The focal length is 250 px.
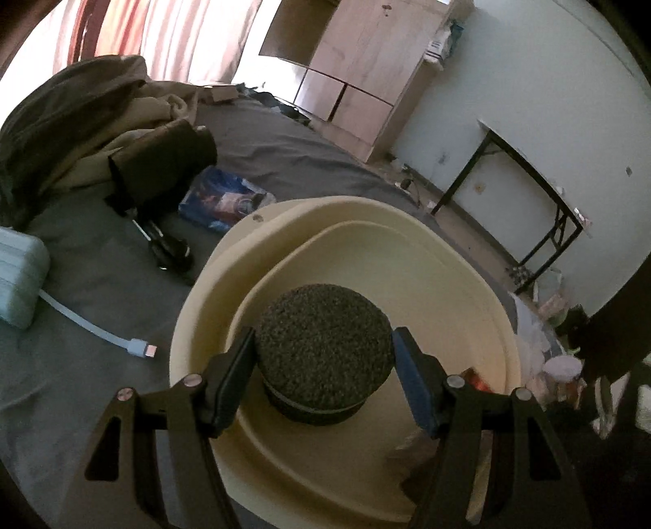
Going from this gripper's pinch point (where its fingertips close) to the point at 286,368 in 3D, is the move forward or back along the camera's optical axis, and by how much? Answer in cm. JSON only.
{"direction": "back", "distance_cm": 3.4}

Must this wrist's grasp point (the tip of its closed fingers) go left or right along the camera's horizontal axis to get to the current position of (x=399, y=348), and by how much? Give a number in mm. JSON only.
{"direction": "right", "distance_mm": 32}

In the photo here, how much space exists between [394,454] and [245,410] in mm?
99

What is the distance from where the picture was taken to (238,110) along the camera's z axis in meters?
0.317

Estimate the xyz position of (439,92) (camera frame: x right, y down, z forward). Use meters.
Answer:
(0.849, -1.297, 1.351)

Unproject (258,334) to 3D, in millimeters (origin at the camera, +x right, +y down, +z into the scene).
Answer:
(-29, 29, 105)

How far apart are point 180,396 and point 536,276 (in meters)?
1.803

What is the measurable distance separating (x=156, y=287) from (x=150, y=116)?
20.8cm

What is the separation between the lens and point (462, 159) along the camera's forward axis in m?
1.532

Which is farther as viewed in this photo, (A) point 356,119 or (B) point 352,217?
(A) point 356,119

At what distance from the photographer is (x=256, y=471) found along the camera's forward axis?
0.279ft

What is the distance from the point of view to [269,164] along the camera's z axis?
0.254 m

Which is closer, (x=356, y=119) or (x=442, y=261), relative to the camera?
(x=442, y=261)

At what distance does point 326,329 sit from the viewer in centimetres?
10.7

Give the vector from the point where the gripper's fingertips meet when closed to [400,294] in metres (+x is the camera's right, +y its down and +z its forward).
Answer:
(0.069, -0.013, 0.084)

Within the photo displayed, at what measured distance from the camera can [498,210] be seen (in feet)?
5.071

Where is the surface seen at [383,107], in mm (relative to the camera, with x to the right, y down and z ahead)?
(376, -1025, 1317)

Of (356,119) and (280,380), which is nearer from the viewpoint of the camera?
(280,380)

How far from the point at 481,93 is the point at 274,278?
1.976 meters

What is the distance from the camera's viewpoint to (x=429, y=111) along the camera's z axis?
1481mm

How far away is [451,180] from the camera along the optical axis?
1.662 metres

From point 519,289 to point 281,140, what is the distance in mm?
1742

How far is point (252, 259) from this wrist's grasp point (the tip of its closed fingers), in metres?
0.060

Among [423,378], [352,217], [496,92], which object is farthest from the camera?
[496,92]

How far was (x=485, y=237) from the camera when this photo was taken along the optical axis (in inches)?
66.22

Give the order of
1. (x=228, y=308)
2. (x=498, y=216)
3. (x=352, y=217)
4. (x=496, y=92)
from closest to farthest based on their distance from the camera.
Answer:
(x=228, y=308)
(x=352, y=217)
(x=496, y=92)
(x=498, y=216)

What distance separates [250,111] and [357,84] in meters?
1.407
